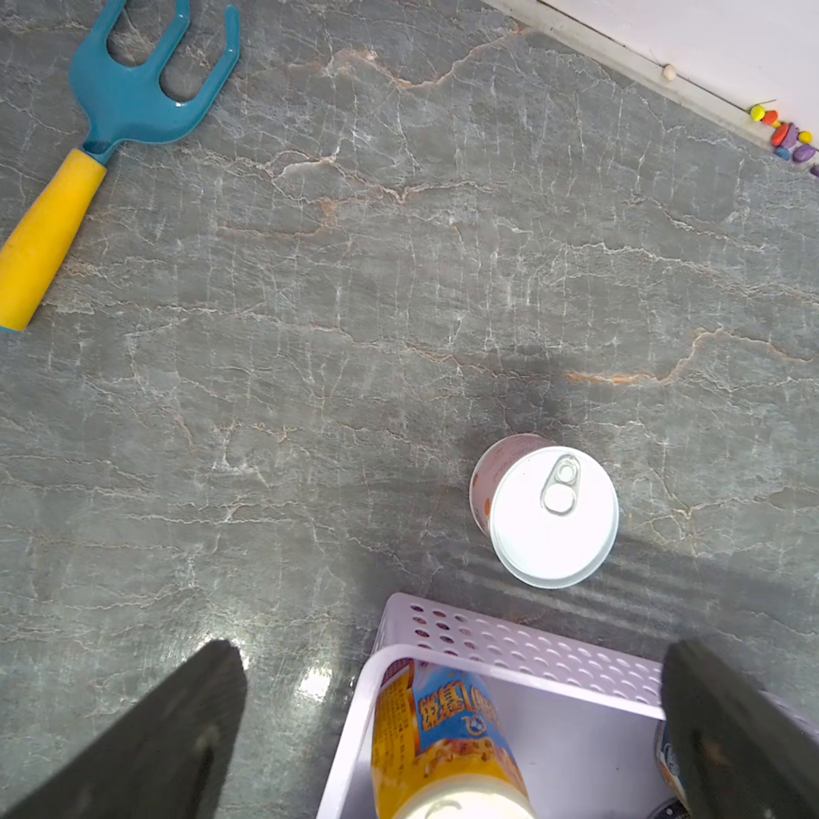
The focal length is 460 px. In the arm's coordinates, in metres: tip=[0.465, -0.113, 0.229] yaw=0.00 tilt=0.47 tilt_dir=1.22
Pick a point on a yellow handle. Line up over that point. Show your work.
Yellow handle: pixel (44, 239)
Where the gripper would land: (388, 476)
Offset right in the picture: about -0.189 m
Offset up in the picture: about 0.131 m
Picture right, in the arm's axes = (cos(yaw), sin(yaw)) = (cos(0.00), sin(0.00)) = (1.000, 0.000)
Picture up, in the arm's axes = (-sin(yaw), cos(yaw)) = (0.000, 1.000)
Move = offset right * picture right + offset up * picture up = -0.189 * (1.000, 0.000) + 0.131 * (0.000, 1.000) = (-0.189, 0.131) m
Target = tip + move = (0.465, -0.113) + (-0.189, 0.131) = (0.276, 0.018) m
Distance to move = sqrt((-0.189)^2 + 0.131^2) = 0.230 m
Lined up to begin with (within 0.02 m)? 0.230 >= 0.02, so no
